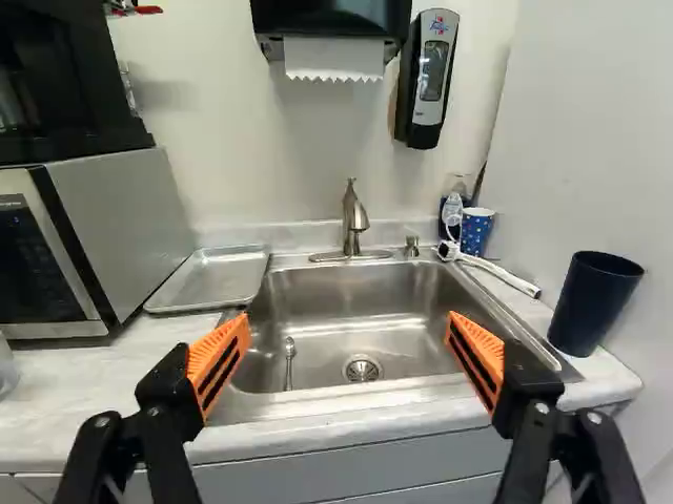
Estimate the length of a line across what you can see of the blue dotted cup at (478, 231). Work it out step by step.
Actual span ~ 8.0 cm
Edges: (461, 229), (490, 233)
Span in the image = sqrt((490 - 461)**2 + (233 - 229)**2) = 29 px
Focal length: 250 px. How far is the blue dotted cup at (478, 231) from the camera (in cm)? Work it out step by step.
Depth = focal length * actual span / span in the image = 250 * 8.0 / 29 = 69.0 cm
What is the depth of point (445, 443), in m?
0.369
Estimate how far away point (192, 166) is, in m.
0.721
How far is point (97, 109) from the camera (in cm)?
45.1
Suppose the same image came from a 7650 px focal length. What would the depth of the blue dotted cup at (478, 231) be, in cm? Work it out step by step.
Depth = focal length * actual span / span in the image = 7650 * 8.0 / 29 = 2110.3 cm
